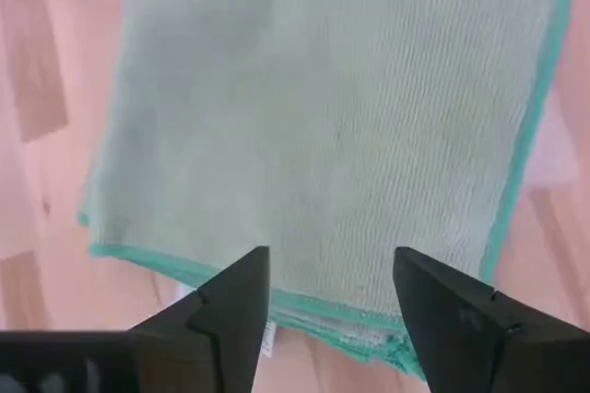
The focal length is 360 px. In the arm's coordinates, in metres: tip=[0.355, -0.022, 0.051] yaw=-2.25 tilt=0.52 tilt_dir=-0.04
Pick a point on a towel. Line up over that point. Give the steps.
Towel: pixel (322, 120)
Where the gripper would land: (364, 245)
Offset right in the image: about -0.019 m
Offset up in the image: about 0.062 m
Image right, in the arm's axes = (cos(yaw), sin(yaw)) = (cos(-2.25), sin(-2.25)) = (-0.628, -0.778)
Image up, in the arm's axes = (-sin(yaw), cos(yaw)) = (0.778, -0.628)
Move = offset right * image right + offset up * image up = -0.019 * (-0.628, -0.778) + 0.062 * (0.778, -0.628) = (0.060, -0.024) m
Target = tip + move = (0.355, -0.022) + (0.060, -0.024) = (0.415, -0.046) m
Length of the move = sqrt(0.060^2 + (-0.024)^2) = 0.065 m
Lined up before moving (within 0.02 m)? 0.065 >= 0.02, so no
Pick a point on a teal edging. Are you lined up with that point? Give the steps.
Teal edging: pixel (557, 27)
Where the gripper would land: (364, 245)
Offset right in the image: about 0.083 m
Offset up in the image: about 0.094 m
Image right, in the arm's axes = (cos(yaw), sin(yaw)) = (cos(-2.25), sin(-2.25)) = (-0.628, -0.778)
Image up, in the arm's axes = (-sin(yaw), cos(yaw)) = (0.778, -0.628)
Move = offset right * image right + offset up * image up = 0.083 * (-0.628, -0.778) + 0.094 * (0.778, -0.628) = (0.021, -0.124) m
Target = tip + move = (0.355, -0.022) + (0.021, -0.124) = (0.376, -0.146) m
Length of the move = sqrt(0.021^2 + (-0.124)^2) = 0.126 m
Lined up (within 0.02 m)? 0.126 >= 0.02, so no
